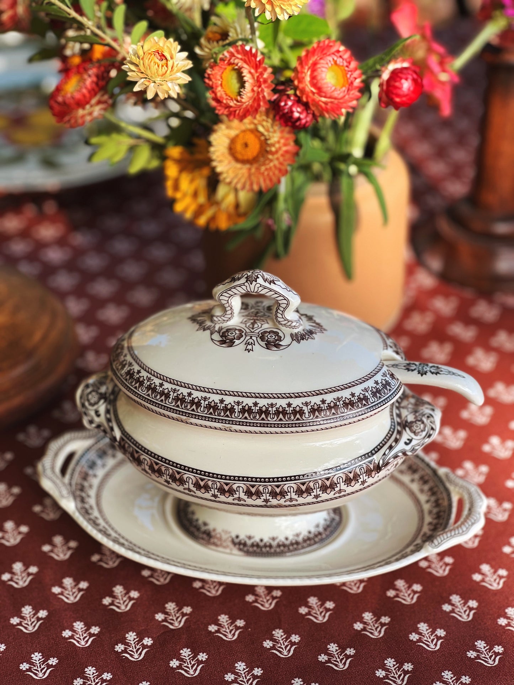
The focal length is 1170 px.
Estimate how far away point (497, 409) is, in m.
0.725
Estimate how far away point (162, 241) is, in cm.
94.5
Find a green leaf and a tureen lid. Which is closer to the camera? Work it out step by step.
Green leaf: at (345, 220), depth ≈ 71.0 cm
Tureen lid: at (257, 360), depth ≈ 54.5 cm
Comparison: 54.5 < 71.0
Answer: tureen lid
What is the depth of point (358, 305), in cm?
76.5
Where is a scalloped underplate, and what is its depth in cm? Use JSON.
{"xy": [346, 557], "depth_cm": 59.5}
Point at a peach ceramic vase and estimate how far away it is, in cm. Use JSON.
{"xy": [323, 251], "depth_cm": 72.7}
